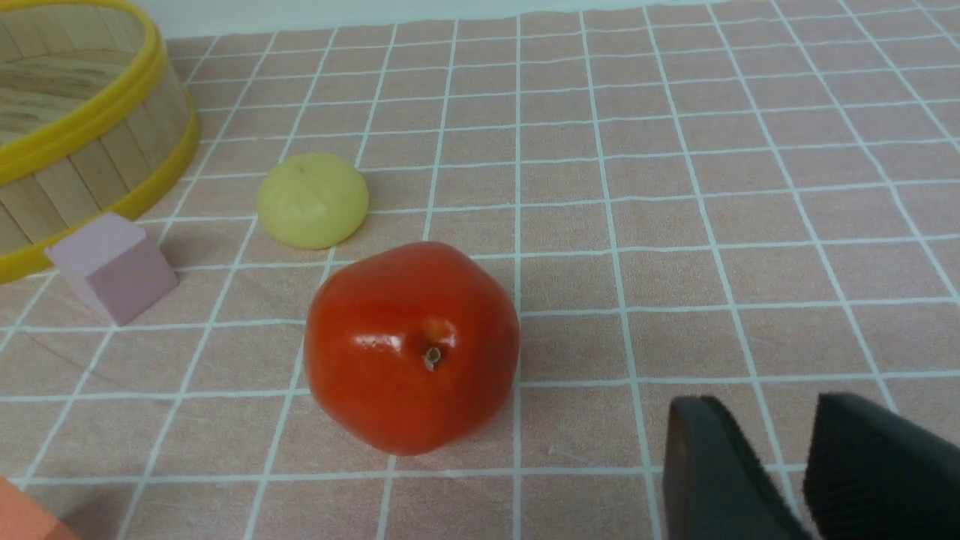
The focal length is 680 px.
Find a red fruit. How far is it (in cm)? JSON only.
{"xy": [412, 348], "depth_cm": 21.7}
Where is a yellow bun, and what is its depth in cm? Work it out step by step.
Location: (313, 200)
Edges: (257, 201), (369, 201)
Span in pixels = 369 - 257 = 112 px
Real span ≈ 5.5 cm
Distance from the camera = focal length × real span / span in pixels = 680 × 5.5 / 112 = 33.4 cm
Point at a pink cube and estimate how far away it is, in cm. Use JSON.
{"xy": [113, 265], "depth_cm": 31.0}
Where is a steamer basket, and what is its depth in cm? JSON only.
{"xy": [94, 124], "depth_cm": 35.0}
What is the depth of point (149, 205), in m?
0.392
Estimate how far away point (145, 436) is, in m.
0.283
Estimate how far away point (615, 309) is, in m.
0.314
